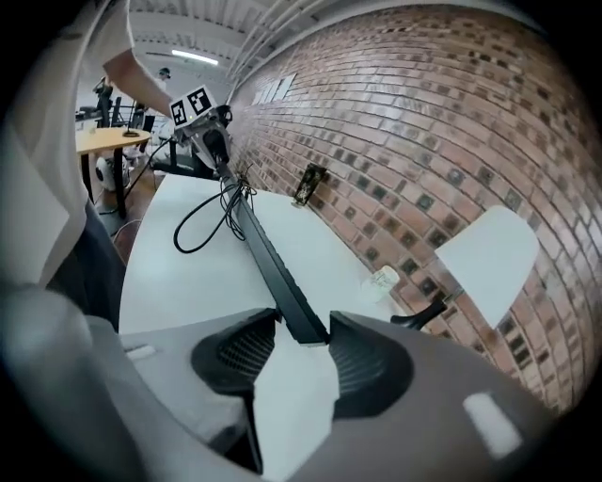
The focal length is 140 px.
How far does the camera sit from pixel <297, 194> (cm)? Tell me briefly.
Maybe 64.2 cm.
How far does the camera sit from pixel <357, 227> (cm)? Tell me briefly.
Maybe 51.8 cm.
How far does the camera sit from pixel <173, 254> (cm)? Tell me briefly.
Maybe 19.3 cm.
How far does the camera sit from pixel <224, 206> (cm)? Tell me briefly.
Maybe 36.9 cm.
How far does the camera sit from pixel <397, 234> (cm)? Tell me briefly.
Maybe 41.2 cm.
